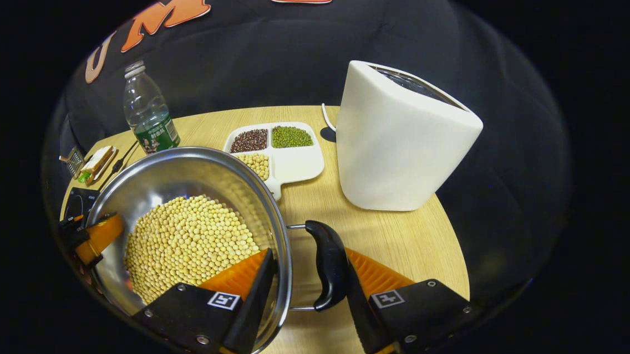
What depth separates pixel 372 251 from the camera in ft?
0.607

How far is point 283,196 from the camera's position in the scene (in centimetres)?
23.3

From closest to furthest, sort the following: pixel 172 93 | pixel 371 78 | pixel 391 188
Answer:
pixel 371 78, pixel 391 188, pixel 172 93

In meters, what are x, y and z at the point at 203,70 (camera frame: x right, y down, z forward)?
(-0.305, -0.358, 0.363)

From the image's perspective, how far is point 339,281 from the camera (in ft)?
0.338

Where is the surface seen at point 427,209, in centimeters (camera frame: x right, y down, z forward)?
(17.2, 5.2, 23.5)

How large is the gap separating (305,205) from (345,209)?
0.167 ft

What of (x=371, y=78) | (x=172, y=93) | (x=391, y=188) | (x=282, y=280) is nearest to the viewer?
(x=282, y=280)

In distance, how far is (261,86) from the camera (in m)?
0.454

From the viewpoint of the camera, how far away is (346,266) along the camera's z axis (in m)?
0.115

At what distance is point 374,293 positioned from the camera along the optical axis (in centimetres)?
7.1

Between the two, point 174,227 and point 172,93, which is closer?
point 174,227

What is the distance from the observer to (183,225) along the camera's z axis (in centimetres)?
16.9

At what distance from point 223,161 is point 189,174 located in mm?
66

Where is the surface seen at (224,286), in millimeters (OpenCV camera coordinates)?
(-49, 68, 73)

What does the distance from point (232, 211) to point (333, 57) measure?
0.503 m

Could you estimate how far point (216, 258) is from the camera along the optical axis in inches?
5.98

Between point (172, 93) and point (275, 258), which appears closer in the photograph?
point (275, 258)

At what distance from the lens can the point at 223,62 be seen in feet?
1.201

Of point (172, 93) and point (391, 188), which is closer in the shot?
point (391, 188)

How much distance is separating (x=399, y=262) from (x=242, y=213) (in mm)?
191

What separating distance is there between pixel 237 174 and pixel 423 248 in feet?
0.786

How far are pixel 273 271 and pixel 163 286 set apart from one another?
143mm
